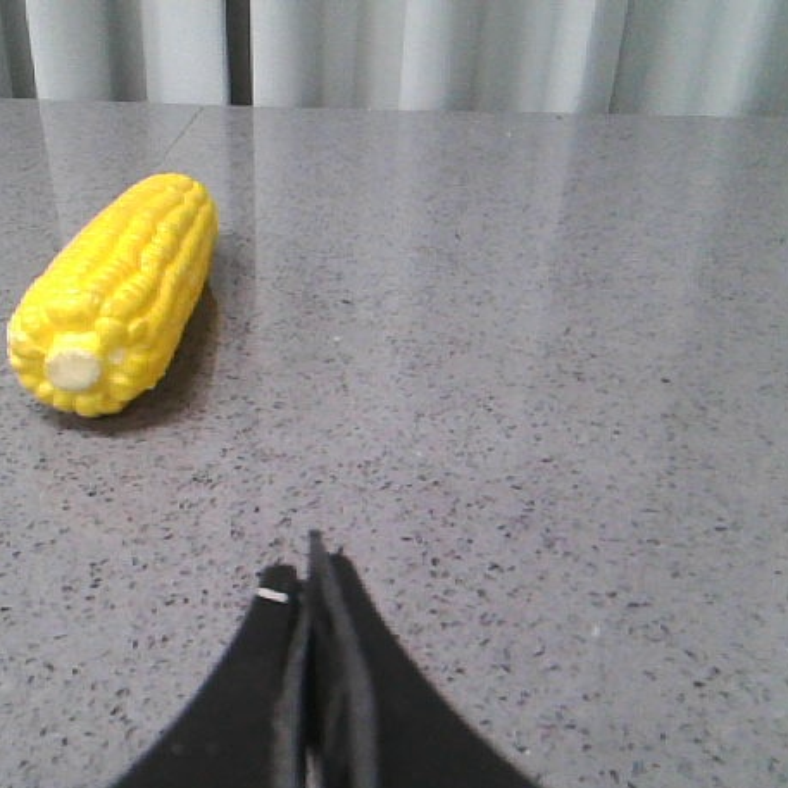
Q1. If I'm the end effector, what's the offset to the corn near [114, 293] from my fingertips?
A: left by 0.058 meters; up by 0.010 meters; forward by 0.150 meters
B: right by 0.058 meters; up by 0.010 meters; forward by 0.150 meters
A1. A

